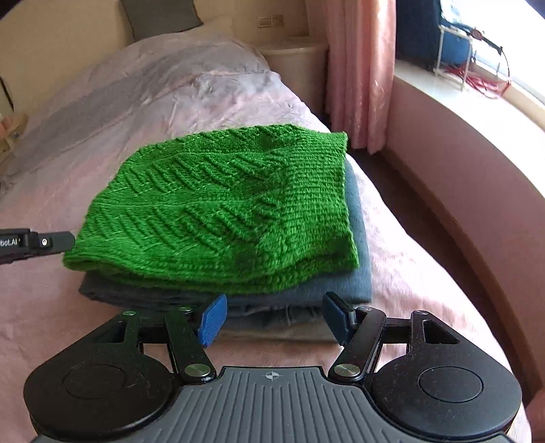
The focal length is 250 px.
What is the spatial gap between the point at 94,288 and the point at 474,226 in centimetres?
115.2

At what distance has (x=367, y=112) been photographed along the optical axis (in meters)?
1.056

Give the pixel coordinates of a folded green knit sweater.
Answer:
(218, 208)

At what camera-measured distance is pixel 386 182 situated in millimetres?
1148

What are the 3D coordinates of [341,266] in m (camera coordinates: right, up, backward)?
(0.057, -0.027, -0.199)

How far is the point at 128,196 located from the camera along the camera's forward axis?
254 mm

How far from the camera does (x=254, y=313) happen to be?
0.229m

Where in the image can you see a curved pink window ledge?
(460, 177)

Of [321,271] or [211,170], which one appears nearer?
[321,271]

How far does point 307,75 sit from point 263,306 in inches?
53.21

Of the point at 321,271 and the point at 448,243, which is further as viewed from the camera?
the point at 448,243

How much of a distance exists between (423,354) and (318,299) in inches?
5.79

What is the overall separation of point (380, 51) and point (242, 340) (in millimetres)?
1109

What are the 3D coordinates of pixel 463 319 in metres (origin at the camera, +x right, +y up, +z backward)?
(0.227, -0.102, -0.222)

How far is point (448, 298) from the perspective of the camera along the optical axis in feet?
0.799

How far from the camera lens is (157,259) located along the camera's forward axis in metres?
0.204

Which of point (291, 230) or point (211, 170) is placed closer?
point (291, 230)

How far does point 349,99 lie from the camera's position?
1.088 m

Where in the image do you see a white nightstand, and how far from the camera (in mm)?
(293, 55), 1059 mm

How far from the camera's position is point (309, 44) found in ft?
3.548
